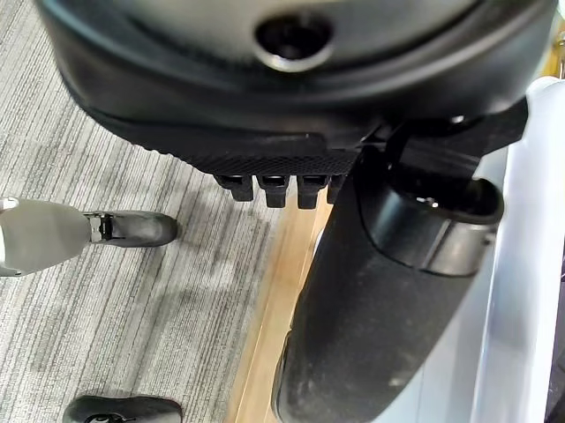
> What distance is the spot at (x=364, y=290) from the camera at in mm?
79 mm
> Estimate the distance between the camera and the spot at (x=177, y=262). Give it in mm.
521 mm
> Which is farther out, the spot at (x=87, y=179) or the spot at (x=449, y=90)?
The spot at (x=87, y=179)
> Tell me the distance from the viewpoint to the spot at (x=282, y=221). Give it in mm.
592 mm
